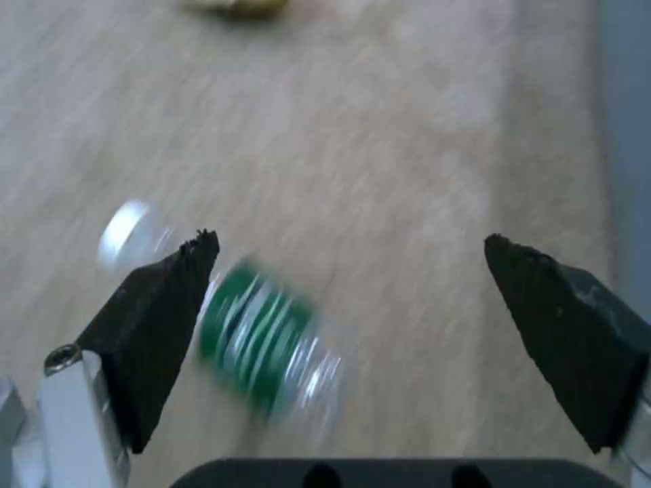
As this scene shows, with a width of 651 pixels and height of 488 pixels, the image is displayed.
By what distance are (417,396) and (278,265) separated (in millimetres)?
128

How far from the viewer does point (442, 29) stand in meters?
0.454

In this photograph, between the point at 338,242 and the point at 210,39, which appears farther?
the point at 210,39

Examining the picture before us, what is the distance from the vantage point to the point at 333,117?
347 millimetres

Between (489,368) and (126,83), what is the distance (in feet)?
1.239

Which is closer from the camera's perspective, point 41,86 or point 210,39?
point 41,86

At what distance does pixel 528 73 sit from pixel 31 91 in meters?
0.557

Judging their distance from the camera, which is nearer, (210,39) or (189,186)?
(189,186)

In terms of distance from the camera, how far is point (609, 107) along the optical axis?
1.289 feet

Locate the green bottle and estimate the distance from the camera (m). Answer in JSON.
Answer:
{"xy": [264, 338], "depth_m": 0.219}

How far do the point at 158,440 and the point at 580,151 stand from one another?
469 mm

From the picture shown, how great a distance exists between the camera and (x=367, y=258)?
0.278m

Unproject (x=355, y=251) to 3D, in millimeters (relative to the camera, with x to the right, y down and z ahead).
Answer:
(25, 4, 279)

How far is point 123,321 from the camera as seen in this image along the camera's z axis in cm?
7.6

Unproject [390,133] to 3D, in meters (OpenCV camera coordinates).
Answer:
(0.068, -0.088, 0.347)

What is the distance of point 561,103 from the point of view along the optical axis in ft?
1.359

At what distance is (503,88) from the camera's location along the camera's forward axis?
1.368 ft

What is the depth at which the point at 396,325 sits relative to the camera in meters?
0.257
